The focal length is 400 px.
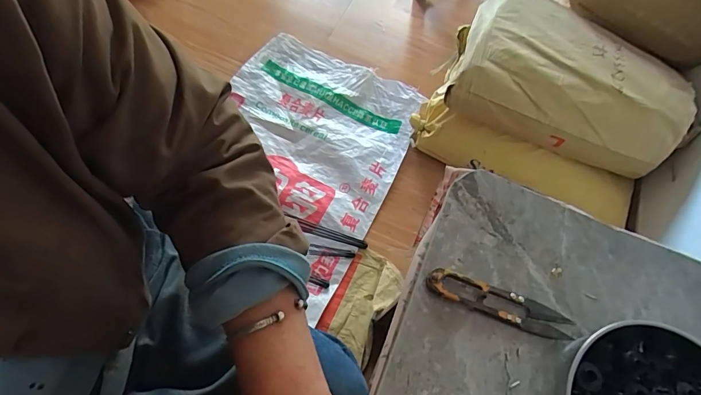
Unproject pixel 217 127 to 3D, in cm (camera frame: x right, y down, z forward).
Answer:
(-9.2, -4.8, 27.7)

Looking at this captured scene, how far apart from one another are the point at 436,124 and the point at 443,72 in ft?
1.012

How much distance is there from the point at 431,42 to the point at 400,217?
729 millimetres

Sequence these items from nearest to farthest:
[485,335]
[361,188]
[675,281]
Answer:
[485,335], [675,281], [361,188]

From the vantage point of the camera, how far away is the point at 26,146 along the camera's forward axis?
173mm

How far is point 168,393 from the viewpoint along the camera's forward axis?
0.421 meters

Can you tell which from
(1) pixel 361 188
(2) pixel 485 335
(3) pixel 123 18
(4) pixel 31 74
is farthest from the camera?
(1) pixel 361 188

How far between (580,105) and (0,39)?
1144 millimetres

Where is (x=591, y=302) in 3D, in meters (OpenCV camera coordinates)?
(0.198, 0.087, 0.330)

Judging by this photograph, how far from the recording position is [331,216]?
3.815 ft

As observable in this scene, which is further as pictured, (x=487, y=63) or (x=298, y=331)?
(x=487, y=63)

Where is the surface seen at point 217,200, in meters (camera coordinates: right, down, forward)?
(-0.089, 0.002, 0.267)

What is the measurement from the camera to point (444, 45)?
148.6 centimetres

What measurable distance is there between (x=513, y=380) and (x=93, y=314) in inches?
11.57

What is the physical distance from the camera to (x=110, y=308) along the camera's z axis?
265mm

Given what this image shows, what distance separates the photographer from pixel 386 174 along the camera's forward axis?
125.2 cm

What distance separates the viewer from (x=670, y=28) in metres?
1.195

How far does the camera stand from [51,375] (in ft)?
0.877

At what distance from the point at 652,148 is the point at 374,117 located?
77.3 centimetres

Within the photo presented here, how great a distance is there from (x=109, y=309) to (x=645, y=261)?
0.427m

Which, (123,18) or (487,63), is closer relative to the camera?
(123,18)

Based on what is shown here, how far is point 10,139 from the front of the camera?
6.55 inches
